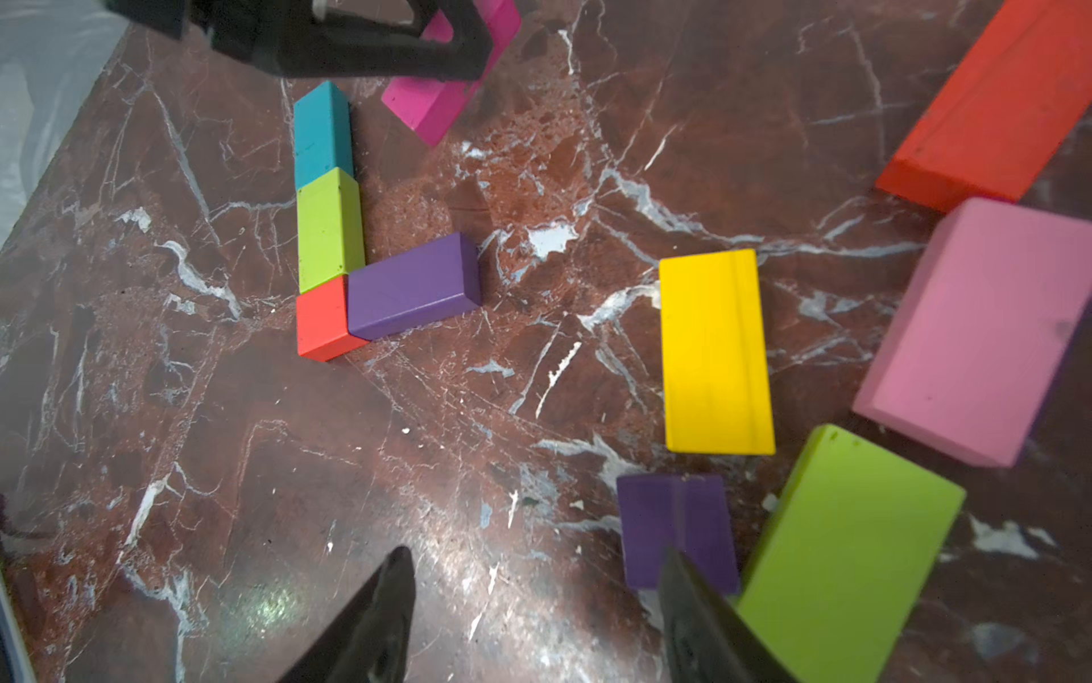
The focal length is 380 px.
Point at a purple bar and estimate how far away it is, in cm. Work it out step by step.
Position in the image: (422, 286)
Edges: (348, 306), (477, 267)
Size in pixels = √((477 − 348)² + (306 − 267)²) = 135 px
True size ≈ 6.3 cm
Distance = focal length × true size ÷ size in pixels = 380 × 6.3 ÷ 135 = 17.7 cm
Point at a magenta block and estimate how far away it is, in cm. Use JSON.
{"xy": [957, 382], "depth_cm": 9.7}
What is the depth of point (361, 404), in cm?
18.0
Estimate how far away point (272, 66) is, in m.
0.104
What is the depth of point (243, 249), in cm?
23.9
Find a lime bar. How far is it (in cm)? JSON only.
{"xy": [851, 542], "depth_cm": 9.7}
